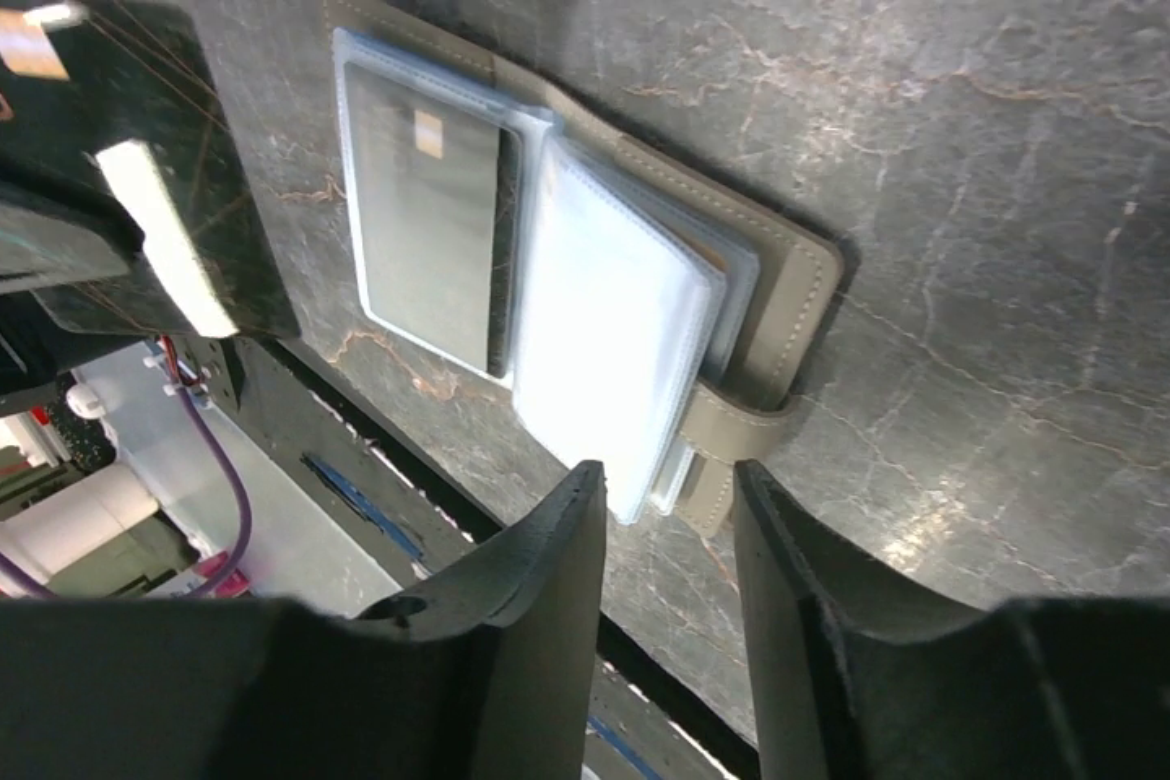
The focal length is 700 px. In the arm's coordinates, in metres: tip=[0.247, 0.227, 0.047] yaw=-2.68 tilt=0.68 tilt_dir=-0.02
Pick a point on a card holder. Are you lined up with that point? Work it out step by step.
Card holder: pixel (733, 426)
Going straight down, the gripper lands at: (732, 416)
Gap right in the image ≈ 0.000 m
Gap up in the image ≈ -0.004 m
Image right, in the arm's axes = (cos(yaw), sin(yaw)) = (cos(-2.68), sin(-2.68)) = (-0.895, -0.445)
Image up, in the arm's axes = (-sin(yaw), cos(yaw)) = (0.445, -0.895)
Move = gap right · image right + gap up · image up = 0.000 · (-0.895, -0.445) + (-0.004) · (0.445, -0.895) = (-0.002, 0.004) m
Target = tip + move = (0.247, 0.227) + (-0.002, 0.004) = (0.245, 0.231) m
Length of the move = √((-0.002)² + 0.004²) = 0.004 m
Lined up (within 0.02 m)? 0.004 < 0.02, so yes
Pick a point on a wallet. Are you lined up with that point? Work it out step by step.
Wallet: pixel (738, 277)
Going straight down, the gripper lands at: (732, 416)
Gap right in the image ≈ -0.003 m
Gap up in the image ≈ 0.033 m
Image right, in the arm's axes = (cos(yaw), sin(yaw)) = (cos(-2.68), sin(-2.68)) = (-0.895, -0.445)
Image up, in the arm's axes = (-sin(yaw), cos(yaw)) = (0.445, -0.895)
Move = gap right · image right + gap up · image up = -0.003 · (-0.895, -0.445) + 0.033 · (0.445, -0.895) = (0.017, -0.028) m
Target = tip + move = (0.247, 0.227) + (0.017, -0.028) = (0.264, 0.199) m
Length of the move = √(0.017² + (-0.028)²) = 0.033 m
Lined up (within 0.02 m)? 0.033 ≥ 0.02, so no
